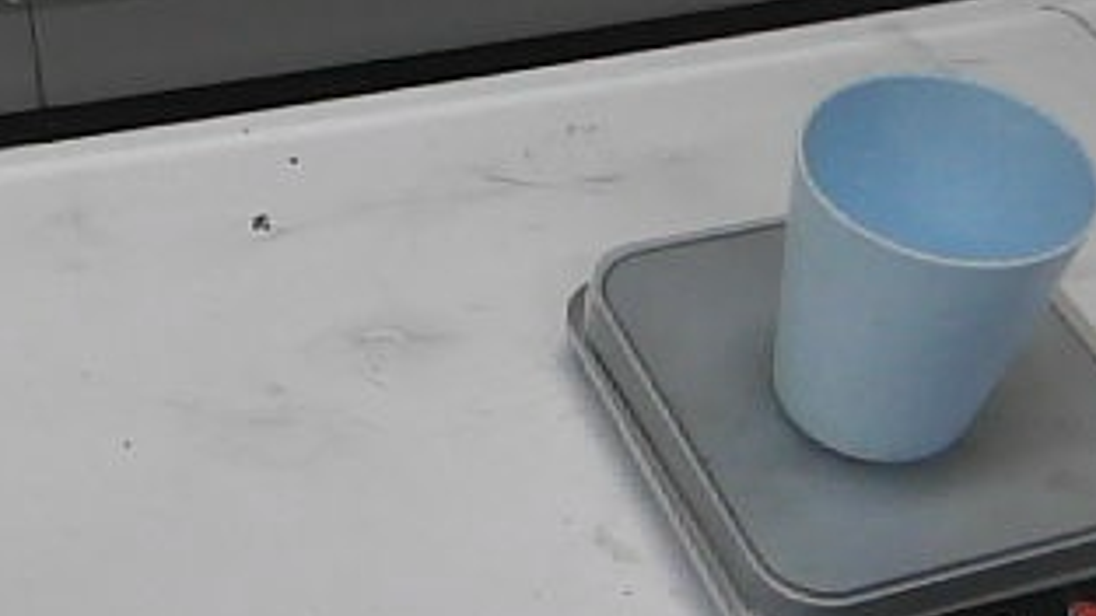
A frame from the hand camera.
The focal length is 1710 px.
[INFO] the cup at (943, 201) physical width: 69 millimetres.
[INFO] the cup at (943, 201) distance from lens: 459 millimetres.
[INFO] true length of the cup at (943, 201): 100 millimetres.
